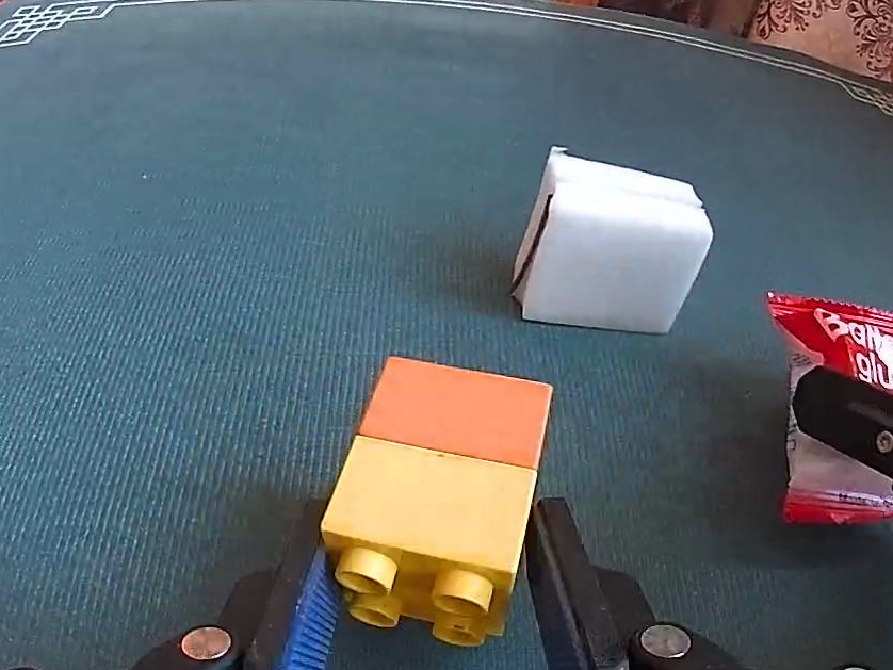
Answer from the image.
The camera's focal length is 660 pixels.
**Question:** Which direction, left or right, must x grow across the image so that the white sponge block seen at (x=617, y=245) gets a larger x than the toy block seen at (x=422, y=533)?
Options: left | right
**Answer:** right

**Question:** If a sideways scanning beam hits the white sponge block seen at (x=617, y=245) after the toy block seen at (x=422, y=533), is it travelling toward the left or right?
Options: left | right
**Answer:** right

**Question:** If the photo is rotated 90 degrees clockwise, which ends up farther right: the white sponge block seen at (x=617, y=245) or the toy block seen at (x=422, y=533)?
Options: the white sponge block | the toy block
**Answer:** the white sponge block

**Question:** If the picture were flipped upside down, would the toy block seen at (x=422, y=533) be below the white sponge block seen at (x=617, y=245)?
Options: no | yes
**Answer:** no

